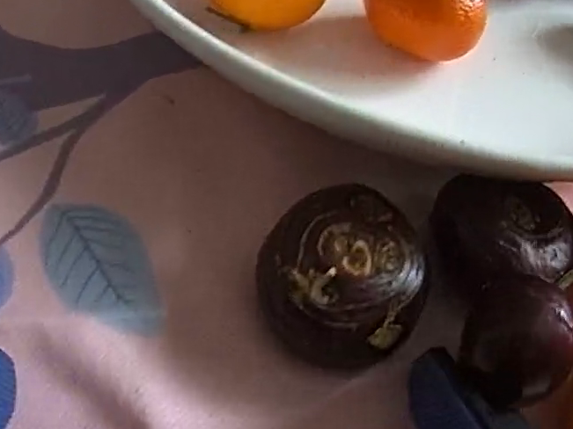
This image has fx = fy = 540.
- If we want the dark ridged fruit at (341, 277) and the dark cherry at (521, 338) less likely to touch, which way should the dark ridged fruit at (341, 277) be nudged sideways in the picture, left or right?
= left
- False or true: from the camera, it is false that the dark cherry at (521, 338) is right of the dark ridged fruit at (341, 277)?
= false
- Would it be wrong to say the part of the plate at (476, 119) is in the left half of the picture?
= yes
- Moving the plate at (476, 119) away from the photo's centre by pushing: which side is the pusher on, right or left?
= left
